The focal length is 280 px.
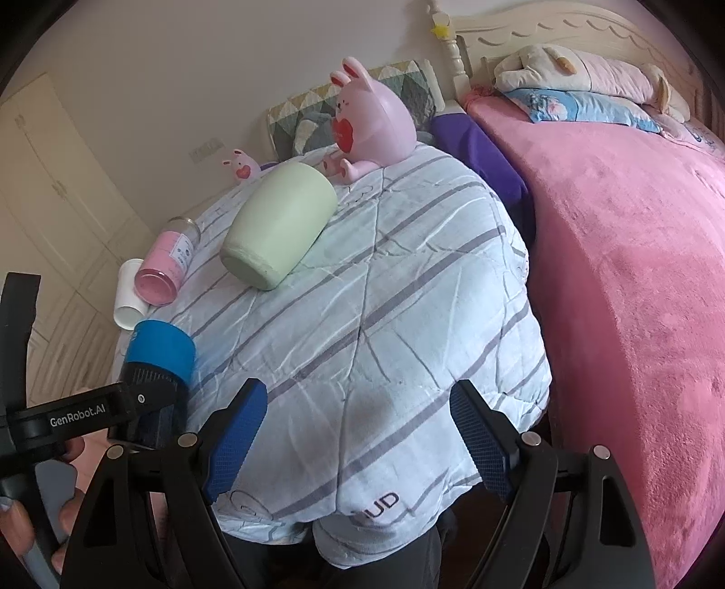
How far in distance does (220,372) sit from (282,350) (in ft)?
0.207

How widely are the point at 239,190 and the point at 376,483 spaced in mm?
540

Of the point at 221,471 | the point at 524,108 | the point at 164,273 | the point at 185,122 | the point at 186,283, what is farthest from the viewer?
the point at 185,122

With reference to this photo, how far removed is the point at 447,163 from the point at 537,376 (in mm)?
248

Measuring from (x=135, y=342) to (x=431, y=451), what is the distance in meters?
0.235

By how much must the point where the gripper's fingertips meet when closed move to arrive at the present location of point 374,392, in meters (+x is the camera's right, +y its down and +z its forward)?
(0.008, 0.009, 0.022)

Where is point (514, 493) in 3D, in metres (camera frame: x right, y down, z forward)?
(0.041, 0.048, 0.053)

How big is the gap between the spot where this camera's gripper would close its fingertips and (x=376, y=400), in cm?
2.5

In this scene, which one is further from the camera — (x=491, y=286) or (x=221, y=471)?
(x=491, y=286)

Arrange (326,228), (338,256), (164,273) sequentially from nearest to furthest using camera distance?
(338,256)
(326,228)
(164,273)

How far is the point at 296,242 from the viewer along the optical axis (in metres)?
0.225

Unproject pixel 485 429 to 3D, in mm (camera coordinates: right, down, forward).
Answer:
(41, 39, 78)

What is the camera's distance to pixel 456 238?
19.8 centimetres

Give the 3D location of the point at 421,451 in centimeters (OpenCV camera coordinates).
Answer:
(3.7, 8.1, 14.4)

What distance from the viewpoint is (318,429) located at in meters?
0.147

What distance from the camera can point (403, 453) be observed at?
14.0 centimetres

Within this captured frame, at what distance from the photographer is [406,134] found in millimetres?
288

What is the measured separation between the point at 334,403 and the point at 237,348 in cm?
10.2

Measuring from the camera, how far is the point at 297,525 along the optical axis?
0.886 ft

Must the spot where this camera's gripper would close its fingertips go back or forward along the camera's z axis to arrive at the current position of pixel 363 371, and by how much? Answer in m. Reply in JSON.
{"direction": "forward", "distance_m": 0.030}

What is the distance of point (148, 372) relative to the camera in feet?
0.536

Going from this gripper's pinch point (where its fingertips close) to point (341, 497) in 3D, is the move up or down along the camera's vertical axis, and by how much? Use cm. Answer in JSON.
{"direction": "down", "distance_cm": 6.8}

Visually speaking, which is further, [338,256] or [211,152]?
[211,152]

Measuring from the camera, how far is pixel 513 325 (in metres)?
0.188

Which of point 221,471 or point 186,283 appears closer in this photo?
point 221,471

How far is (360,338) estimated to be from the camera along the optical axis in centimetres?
17.3

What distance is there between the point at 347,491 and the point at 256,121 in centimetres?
149.2
